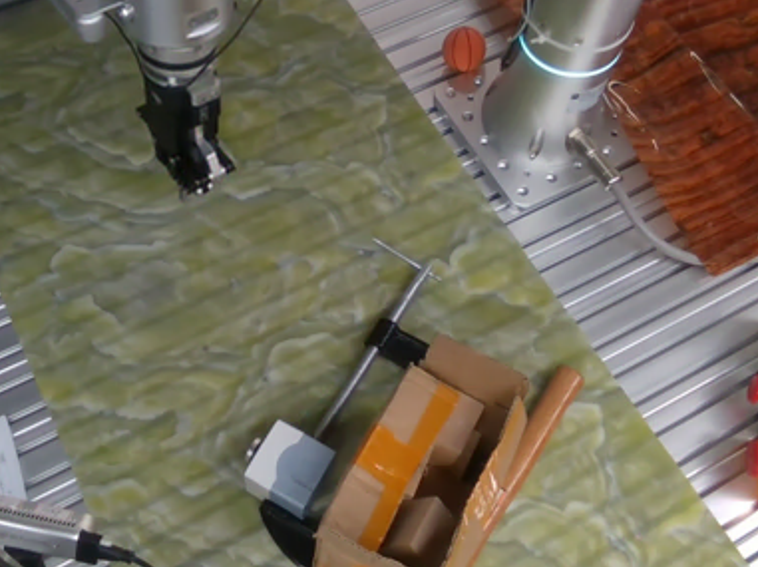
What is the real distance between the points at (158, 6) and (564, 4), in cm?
48.8
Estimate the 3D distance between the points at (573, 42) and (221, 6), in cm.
46.4
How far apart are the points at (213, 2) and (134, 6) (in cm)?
6.2
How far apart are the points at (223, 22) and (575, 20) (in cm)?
43.9
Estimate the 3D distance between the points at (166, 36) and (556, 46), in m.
0.501
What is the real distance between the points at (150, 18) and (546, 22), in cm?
50.0
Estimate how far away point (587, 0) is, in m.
0.979
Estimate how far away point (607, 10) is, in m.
0.987
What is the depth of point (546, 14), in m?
1.028
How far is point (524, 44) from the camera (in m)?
1.095
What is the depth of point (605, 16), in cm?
99.5
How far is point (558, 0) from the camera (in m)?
1.002
